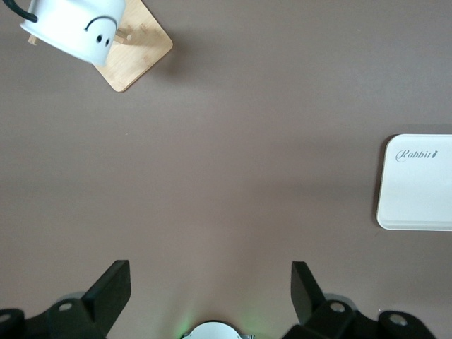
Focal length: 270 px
Question: In the left-right direction, how far is the handle at x=30, y=15 from the fingers? Report lengths in cm. A rough figure will do. Answer in JSON. Count right as positive.
Answer: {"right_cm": -20}

Question: What is the depth value of the handle at x=30, y=15? Report lengths in cm. A rough figure will do. Answer in JSON.
Answer: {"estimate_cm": 29}

